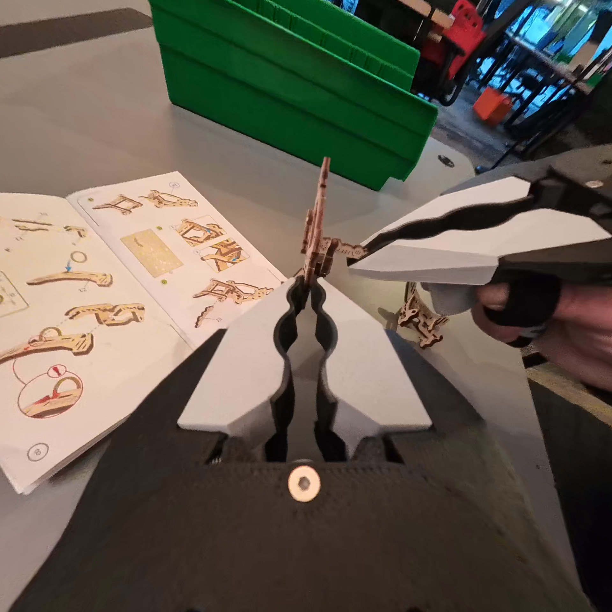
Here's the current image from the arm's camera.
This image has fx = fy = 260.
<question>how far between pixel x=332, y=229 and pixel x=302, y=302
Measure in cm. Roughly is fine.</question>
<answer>16</answer>
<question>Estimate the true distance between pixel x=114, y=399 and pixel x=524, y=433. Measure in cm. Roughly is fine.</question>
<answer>29</answer>
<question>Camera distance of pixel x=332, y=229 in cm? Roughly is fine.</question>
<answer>27</answer>
